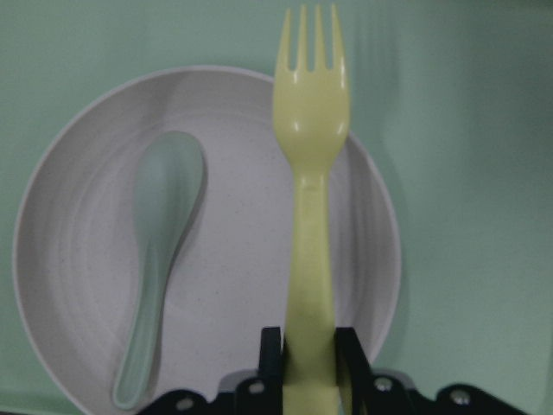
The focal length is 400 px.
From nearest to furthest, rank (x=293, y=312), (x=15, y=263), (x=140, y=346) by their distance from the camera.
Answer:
(x=293, y=312), (x=15, y=263), (x=140, y=346)

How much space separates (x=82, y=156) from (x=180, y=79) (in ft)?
0.217

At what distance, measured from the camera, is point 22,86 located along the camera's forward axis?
231 mm

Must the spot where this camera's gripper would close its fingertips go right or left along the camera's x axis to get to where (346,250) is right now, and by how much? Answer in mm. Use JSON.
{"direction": "right", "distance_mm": 25}

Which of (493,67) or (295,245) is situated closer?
(295,245)

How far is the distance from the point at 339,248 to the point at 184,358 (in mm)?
107

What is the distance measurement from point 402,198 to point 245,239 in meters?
0.089

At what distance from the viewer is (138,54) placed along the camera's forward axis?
0.226 m

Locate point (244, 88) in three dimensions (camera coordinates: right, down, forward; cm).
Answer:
(-1.8, -6.3, 21.0)

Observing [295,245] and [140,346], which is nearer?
[295,245]

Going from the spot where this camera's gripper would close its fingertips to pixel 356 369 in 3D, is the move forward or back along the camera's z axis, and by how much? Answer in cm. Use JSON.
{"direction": "back", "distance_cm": 3.5}

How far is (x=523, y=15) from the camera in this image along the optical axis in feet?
0.713

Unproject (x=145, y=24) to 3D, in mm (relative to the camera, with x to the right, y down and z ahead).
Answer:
(-74, -104, 226)

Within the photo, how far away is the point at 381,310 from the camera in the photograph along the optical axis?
209 mm

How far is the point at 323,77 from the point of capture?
159 millimetres

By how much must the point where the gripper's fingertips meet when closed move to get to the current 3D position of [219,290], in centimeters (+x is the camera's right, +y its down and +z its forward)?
(-4.4, -1.2, 6.4)

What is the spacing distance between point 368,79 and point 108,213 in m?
0.163

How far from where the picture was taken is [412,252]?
0.221 meters

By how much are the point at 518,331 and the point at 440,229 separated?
0.070 m

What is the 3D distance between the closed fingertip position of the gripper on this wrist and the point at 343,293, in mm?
66

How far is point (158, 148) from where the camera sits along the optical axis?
214 millimetres

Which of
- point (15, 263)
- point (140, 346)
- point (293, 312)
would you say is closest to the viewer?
point (293, 312)

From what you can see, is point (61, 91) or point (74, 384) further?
point (61, 91)

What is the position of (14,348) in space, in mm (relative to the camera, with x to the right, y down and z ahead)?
(-154, 82, 233)

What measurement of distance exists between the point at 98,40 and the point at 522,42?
23.5 centimetres

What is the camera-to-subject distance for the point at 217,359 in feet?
0.741

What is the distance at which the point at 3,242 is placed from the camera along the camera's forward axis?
233mm
